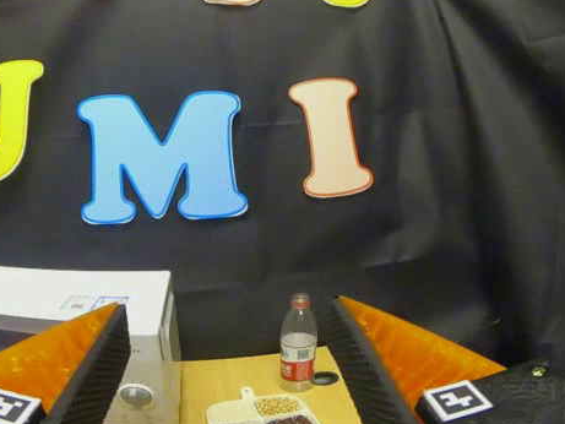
The camera sees the point at (245, 157) at a depth of 31.5 inches.
The divided dish seen at (265, 422) has a depth from the camera of 19.9 inches.
The z-distance from the camera to the point at (278, 261) is 32.5 inches.
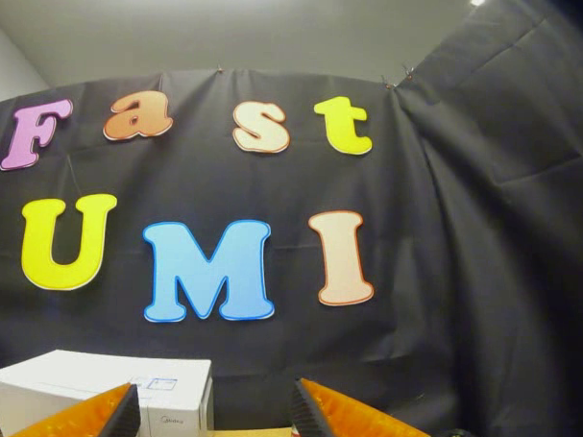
The camera sees the microwave seen at (95, 381) at a depth of 15.1 inches.
The point at (475, 217) has a depth from the camera of 31.3 inches.
The z-distance from the camera to the point at (109, 309) is 25.5 inches.
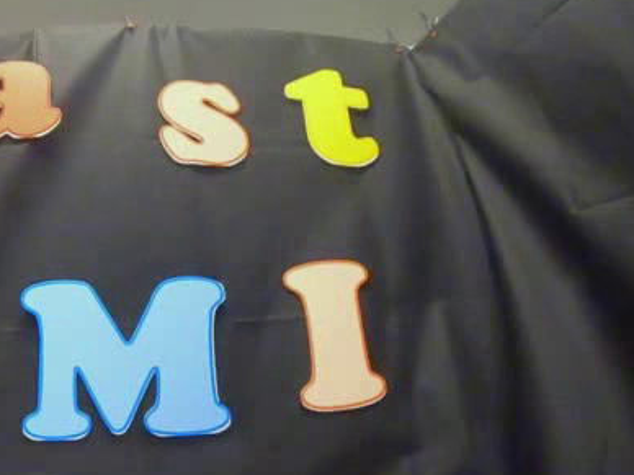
The camera sees the point at (368, 240) at a depth of 40.6 inches.
The point at (164, 263) has a depth from the camera of 33.8 inches.
The z-distance from the camera to the point at (438, 340) is 39.0 inches.
